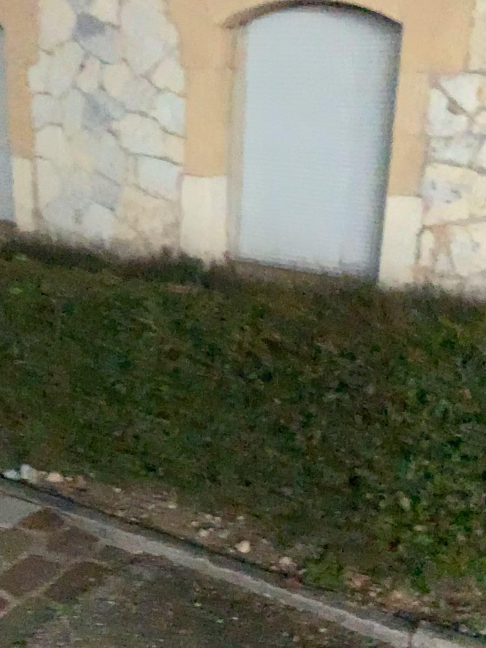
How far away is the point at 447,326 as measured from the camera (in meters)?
2.28

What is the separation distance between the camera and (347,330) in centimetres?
236

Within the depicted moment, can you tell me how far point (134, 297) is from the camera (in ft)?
9.24

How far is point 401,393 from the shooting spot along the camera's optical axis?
2.28 metres

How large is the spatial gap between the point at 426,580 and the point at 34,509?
1.36 m

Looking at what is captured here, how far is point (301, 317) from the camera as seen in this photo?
2503 millimetres

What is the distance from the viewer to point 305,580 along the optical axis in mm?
2592

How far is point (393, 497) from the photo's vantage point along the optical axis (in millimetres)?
2379

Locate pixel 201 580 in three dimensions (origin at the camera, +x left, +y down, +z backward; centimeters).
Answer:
(12, 77, -260)

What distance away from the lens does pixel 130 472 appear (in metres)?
2.90

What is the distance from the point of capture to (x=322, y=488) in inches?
99.0

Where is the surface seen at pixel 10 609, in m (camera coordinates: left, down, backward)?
(0.67, 0.82, -2.45)

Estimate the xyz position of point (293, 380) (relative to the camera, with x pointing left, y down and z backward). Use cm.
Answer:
(-14, 16, -246)
